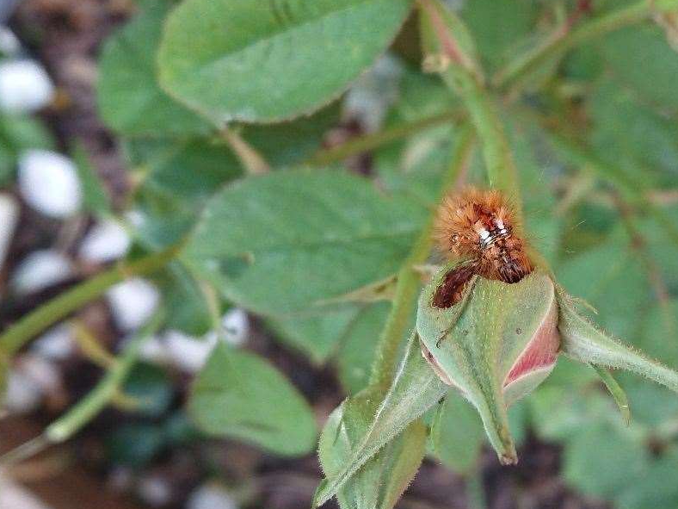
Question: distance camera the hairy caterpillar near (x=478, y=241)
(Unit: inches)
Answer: ~6.2 inches

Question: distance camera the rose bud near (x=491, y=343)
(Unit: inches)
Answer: ~5.6 inches

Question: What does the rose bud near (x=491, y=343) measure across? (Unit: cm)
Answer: ~1.4 centimeters

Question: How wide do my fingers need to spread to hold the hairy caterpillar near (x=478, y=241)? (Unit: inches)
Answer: ~0.4 inches

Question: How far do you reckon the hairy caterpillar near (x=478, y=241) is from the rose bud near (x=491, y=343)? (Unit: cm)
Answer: ~2.0 centimeters

